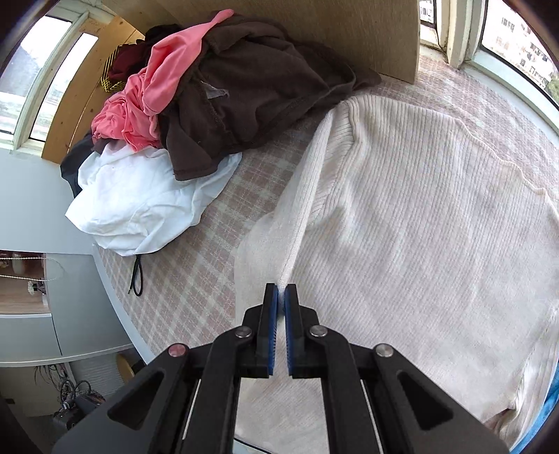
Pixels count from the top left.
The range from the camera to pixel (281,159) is 241 mm.
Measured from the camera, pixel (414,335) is 138 mm away.
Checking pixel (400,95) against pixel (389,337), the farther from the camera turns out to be pixel (400,95).
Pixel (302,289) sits 173 mm from the camera.
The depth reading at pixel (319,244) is 171 mm.
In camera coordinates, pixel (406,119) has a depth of 144 mm.
